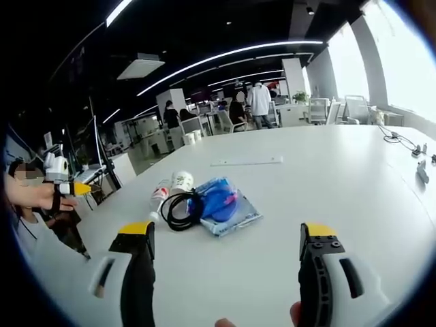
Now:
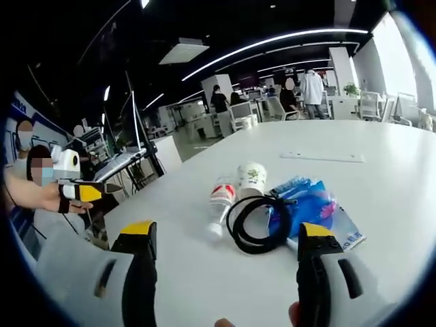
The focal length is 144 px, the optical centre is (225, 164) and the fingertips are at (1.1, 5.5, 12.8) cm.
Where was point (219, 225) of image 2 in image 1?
[156, 213]
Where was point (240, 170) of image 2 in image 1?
[172, 177]
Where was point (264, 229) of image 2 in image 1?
[186, 214]
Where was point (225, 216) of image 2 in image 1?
[160, 208]
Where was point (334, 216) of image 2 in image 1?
[238, 203]
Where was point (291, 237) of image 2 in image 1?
[203, 218]
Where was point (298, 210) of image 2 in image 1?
[209, 200]
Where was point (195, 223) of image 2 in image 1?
[140, 216]
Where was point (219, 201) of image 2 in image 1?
[156, 198]
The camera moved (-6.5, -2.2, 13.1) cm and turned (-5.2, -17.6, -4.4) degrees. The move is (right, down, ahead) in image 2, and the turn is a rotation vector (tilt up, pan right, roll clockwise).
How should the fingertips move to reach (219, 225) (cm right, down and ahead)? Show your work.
Same point in image 1: (156, 213)
Lens distortion: too large to triangulate
Estimated depth ~ 22.6 cm
Right of the camera ~ -1.0 cm
Down from the camera ~ 10.3 cm
From the fingertips = (right, down, depth) - fingertips = (-1.0, 10.3, 22.6) - (1.1, 5.5, 12.8) = (-2.1, 4.8, 9.8) cm
Would the fingertips close on that exact spot? no
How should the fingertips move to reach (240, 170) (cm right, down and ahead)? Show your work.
Same point in image 1: (172, 177)
Lens distortion: too large to triangulate
Estimated depth ~ 33.3 cm
Right of the camera = (x - centre x) * depth / focal length = (240 - 225) * 33.3 / 144 = 3.5 cm
Down from the camera = (y - centre y) * depth / focal length = (170 - 164) * 33.3 / 144 = 1.4 cm
From the fingertips = (right, down, depth) - fingertips = (3.5, 1.4, 33.3) - (1.1, 5.5, 12.8) = (2.4, -4.1, 20.5) cm
Would the fingertips close on that exact spot? no
